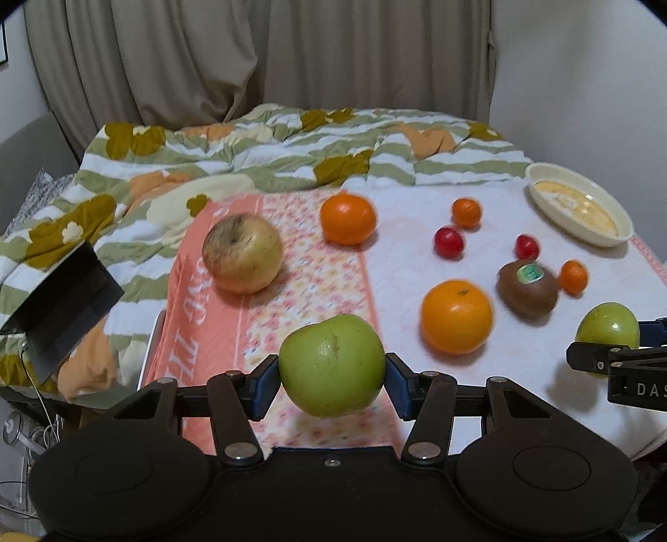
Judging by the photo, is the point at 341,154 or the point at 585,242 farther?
the point at 341,154

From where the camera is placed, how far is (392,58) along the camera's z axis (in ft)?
3.69

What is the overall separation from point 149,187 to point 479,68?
147.6 cm

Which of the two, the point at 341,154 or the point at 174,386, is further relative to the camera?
the point at 341,154

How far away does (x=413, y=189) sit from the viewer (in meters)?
0.40

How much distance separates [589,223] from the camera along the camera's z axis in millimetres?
344

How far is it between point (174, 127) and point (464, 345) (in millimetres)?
1448

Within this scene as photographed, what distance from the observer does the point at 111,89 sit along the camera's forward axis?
911 mm

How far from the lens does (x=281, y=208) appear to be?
37.2cm

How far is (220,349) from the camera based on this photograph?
0.24 metres

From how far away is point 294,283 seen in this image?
0.942ft

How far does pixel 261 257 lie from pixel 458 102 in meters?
1.59

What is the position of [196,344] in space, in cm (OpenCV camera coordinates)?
(-11.5, 4.5, 24.3)

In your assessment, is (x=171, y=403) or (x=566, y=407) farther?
(x=566, y=407)

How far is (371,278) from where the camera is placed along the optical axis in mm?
289

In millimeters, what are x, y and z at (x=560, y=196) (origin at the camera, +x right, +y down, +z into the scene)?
(362, -150, 386)

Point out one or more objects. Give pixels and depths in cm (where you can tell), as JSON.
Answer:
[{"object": "orange floral cloth", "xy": [209, 334], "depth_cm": 25.2}, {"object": "striped flowered quilt", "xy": [271, 154], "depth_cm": 84.5}, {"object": "black box", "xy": [63, 309]}, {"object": "green apple", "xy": [332, 366], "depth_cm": 12.5}, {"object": "brownish apple", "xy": [242, 253], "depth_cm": 24.1}]

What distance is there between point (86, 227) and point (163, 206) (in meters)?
0.29
